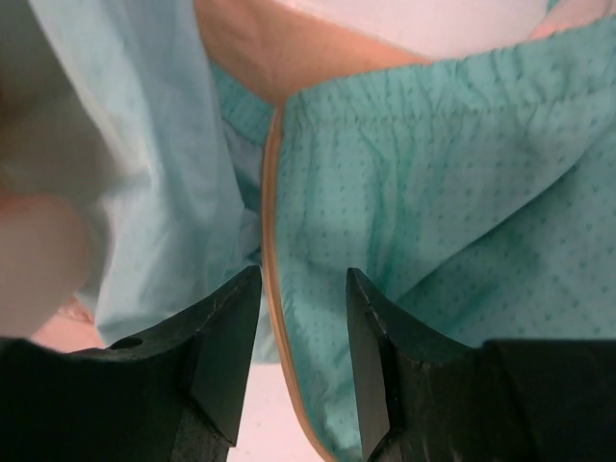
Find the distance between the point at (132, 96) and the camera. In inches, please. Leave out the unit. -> 4.9
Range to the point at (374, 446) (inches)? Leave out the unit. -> 3.1
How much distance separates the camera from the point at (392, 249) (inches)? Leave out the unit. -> 7.0
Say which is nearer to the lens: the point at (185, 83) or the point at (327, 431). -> point at (185, 83)
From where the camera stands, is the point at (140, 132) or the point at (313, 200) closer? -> point at (140, 132)
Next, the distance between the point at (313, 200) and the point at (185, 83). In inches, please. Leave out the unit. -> 3.0
